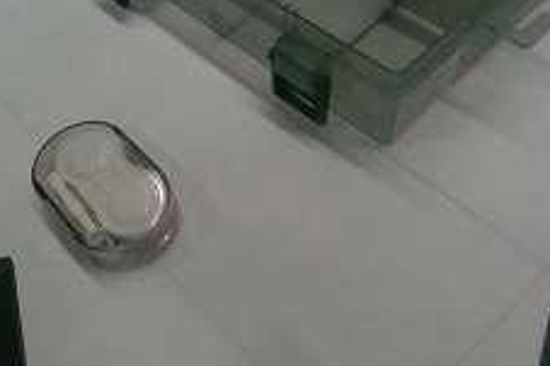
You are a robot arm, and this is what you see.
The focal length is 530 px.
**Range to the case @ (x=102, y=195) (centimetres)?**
about 19.4 centimetres

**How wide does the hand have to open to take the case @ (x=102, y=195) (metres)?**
about 0.040 metres

